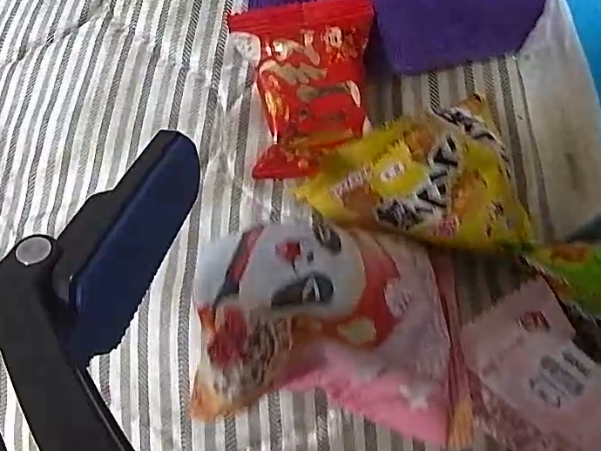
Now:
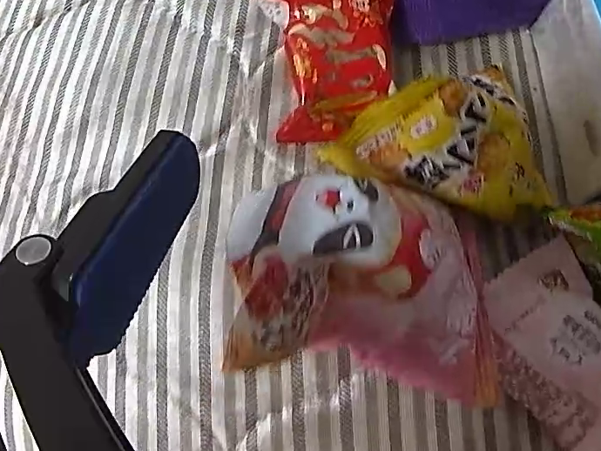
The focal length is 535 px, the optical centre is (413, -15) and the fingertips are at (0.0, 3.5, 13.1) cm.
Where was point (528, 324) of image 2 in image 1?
[506, 365]
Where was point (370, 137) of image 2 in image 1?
[342, 178]
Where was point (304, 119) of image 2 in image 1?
[278, 157]
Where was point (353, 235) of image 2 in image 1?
[312, 288]
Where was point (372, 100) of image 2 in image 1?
[346, 138]
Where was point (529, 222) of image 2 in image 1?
[509, 260]
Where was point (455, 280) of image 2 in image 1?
[426, 325]
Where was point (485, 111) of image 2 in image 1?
[456, 155]
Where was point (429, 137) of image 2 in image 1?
[399, 181]
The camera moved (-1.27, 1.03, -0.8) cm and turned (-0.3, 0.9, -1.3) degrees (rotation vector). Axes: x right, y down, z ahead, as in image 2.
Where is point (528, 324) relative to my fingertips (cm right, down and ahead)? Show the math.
In image 1: (506, 365)
Lens distortion: large, but it mostly cancels out here
With the camera's turn undone = (506, 365) rotated by (0.3, -0.9, 1.3) degrees = (488, 362)
Disparity in x = 488 - 528 = -40 px
Pixels from centre = 488 - 413 = 75 px
Depth = (focal length * move right - pixels from centre * move ahead) / disparity = (535 * (-1.27) - 75 * (-0.8)) / (-40) = (-679.45 - (-60)) / (-40) = -619.45 / (-40) = 15.5 cm
Right of the camera: about 4.0 cm
Down from the camera: about 11.7 cm
From the fingertips = (right, down, depth) - fingertips = (4.0, 11.7, 15.5) - (0.0, 3.5, 13.1) = (4.0, 8.2, 2.4) cm
Between the fingers? no
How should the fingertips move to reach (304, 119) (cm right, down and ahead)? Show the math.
In image 1: (278, 157)
Lens distortion: too large to triangulate
Depth by eye: about 18.8 cm
Right of the camera: about -4.0 cm
Down from the camera: about 4.9 cm
From the fingertips = (right, down, depth) - fingertips = (-4.0, 4.9, 18.8) - (0.0, 3.5, 13.1) = (-4.0, 1.4, 5.7) cm
Between the fingers? no
